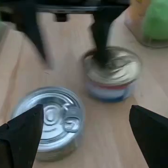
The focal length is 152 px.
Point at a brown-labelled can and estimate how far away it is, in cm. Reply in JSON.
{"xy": [49, 118], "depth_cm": 16.7}
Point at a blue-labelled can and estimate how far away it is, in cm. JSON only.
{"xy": [112, 68], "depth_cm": 20.4}
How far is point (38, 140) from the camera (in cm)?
9.3
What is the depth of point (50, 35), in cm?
37.3
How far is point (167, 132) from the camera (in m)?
0.068
